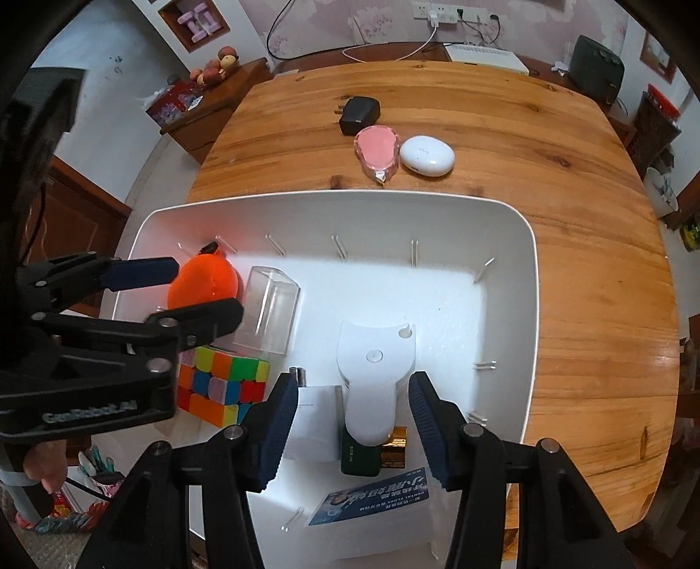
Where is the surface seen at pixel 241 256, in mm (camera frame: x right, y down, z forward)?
(-112, -53, 250)

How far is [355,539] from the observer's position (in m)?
0.119

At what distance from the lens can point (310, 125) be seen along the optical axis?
0.287 m

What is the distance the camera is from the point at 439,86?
0.267m

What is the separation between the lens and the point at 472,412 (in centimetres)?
17.1

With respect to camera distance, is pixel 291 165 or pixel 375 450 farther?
pixel 291 165

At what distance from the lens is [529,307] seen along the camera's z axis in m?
0.114

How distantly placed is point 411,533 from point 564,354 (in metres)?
0.176

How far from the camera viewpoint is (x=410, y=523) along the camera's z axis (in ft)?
0.381

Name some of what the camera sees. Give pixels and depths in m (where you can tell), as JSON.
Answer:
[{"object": "blue card", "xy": [372, 499], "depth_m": 0.143}, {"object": "bin", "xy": [437, 306], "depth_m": 0.201}, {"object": "dark speaker", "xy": [597, 72]}]

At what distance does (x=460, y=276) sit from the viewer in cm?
20.2

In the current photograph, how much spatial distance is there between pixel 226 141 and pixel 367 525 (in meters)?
0.479

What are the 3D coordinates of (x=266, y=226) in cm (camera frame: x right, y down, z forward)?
(-6.9, -6.4, 19.6)

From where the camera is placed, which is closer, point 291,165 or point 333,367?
point 333,367

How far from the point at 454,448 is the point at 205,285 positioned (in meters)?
0.211

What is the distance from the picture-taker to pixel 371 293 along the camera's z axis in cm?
21.5

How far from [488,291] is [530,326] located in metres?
0.080

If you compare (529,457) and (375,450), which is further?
(375,450)
